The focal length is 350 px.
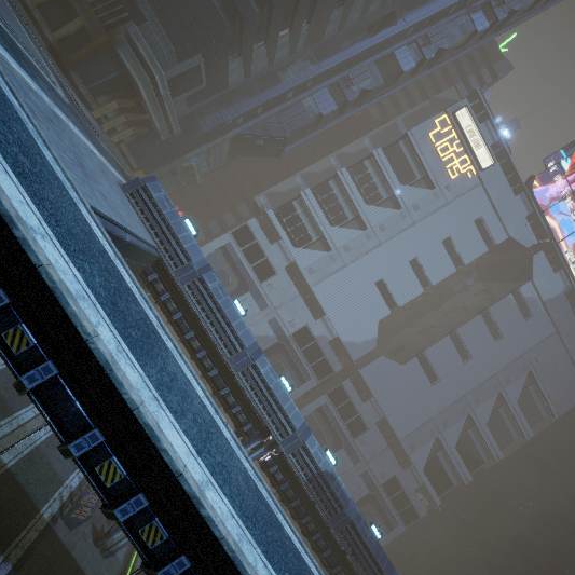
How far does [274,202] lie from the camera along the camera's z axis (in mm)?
49998

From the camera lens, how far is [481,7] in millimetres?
47190

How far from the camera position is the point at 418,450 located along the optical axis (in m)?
49.7

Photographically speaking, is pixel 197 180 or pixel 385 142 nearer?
pixel 197 180

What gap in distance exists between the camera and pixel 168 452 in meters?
5.20

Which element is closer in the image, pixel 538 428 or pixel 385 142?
pixel 385 142

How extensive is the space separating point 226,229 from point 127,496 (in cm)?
5785

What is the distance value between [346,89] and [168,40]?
23.3 m

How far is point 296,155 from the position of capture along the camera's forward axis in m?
63.7

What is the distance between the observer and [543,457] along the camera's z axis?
54.5m

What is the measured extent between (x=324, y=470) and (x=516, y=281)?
165 feet

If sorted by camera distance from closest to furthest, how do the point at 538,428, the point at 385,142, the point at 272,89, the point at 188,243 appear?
the point at 188,243 < the point at 272,89 < the point at 385,142 < the point at 538,428

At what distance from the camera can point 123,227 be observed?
43.5 feet

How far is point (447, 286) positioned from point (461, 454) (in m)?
36.6

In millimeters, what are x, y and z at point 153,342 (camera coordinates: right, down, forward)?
(-3105, 1287, 7925)

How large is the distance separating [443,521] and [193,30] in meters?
73.1

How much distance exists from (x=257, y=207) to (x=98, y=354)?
156 ft

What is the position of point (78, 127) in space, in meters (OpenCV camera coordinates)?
(-10.27, -7.79, 17.16)

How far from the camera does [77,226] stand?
25.0ft

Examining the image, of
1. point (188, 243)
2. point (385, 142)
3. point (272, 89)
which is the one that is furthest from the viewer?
point (385, 142)

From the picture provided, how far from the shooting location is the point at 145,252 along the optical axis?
1695cm

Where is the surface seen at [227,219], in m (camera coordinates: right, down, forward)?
(-10.45, -11.63, 60.05)
